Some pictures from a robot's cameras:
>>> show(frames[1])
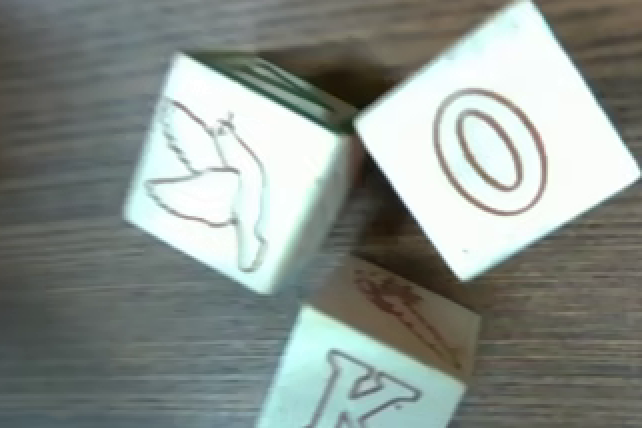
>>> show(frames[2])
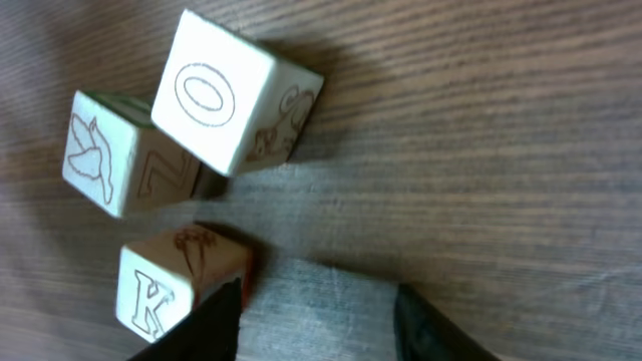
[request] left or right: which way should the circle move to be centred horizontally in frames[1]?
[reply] left
